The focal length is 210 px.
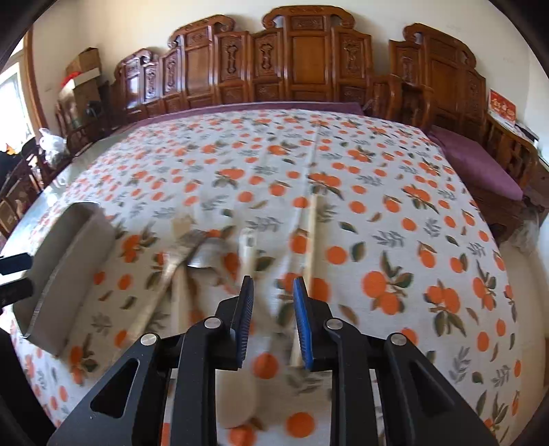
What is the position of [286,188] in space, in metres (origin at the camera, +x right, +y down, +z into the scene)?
(0.017, -0.056, 0.271)

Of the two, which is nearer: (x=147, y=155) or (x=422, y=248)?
(x=422, y=248)

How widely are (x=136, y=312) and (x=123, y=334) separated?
0.094ft

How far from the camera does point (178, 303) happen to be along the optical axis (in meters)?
0.171

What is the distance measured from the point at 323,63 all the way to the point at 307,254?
1.174 m

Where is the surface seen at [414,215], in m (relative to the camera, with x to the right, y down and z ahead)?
(0.176, -0.020, 0.222)

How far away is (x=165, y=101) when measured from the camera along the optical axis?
1.194 metres

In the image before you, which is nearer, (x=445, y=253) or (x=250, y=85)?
(x=445, y=253)

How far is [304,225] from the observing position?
224mm

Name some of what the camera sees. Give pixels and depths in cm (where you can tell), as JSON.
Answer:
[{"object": "wooden chopstick", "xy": [311, 240], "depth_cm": 20.7}, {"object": "metal fork", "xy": [178, 254], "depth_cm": 19.1}, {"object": "tray", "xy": [65, 261]}]

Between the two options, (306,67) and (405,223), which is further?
(306,67)

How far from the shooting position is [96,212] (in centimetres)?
19.3

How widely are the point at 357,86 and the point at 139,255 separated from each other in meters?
1.225

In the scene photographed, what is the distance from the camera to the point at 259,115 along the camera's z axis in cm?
51.1

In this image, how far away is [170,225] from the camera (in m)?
0.240

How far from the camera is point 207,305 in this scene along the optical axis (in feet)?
0.554

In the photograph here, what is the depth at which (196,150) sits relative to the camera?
387 millimetres

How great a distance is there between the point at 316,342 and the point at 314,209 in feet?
0.612
